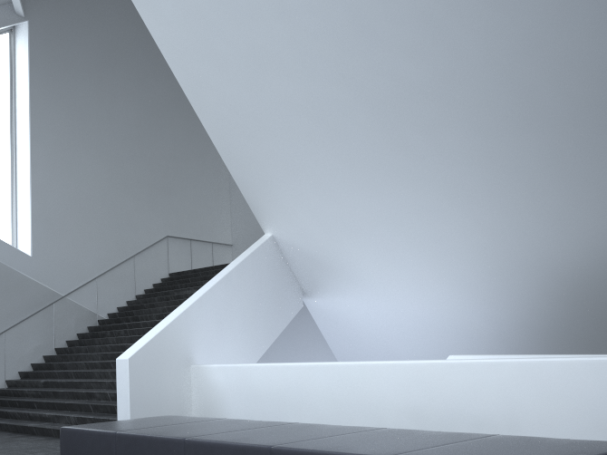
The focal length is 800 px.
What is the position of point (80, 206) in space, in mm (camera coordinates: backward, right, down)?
(-20340, -5739, -551)

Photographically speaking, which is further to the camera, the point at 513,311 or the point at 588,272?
the point at 513,311

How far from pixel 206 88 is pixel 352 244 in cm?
406

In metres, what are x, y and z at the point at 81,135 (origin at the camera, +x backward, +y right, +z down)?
(-20.69, -5.80, -2.40)

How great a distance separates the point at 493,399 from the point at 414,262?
554cm

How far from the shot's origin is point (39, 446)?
465 inches

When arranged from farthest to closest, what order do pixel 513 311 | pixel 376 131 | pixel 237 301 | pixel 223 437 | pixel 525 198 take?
pixel 237 301 → pixel 513 311 → pixel 376 131 → pixel 525 198 → pixel 223 437

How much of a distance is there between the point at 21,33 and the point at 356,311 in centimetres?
1069

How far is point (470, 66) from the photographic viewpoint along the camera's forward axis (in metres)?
10.0

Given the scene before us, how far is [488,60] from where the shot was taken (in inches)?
385

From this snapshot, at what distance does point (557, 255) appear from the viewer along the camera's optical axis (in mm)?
12031

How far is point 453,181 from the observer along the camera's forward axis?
12.1 meters

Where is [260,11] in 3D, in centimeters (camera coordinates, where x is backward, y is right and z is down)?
(-1149, -62, -307)

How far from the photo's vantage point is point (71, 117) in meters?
20.5

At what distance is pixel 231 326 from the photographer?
14895mm

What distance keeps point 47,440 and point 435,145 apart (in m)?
7.55

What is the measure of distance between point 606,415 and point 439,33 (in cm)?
474

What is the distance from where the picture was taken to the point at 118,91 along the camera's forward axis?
874 inches

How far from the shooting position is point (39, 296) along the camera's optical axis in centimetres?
1878

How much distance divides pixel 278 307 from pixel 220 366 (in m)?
4.47

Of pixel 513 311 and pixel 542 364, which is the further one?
pixel 513 311

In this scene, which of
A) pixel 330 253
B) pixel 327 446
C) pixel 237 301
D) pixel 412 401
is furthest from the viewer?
pixel 330 253

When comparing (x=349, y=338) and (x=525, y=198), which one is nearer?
(x=525, y=198)
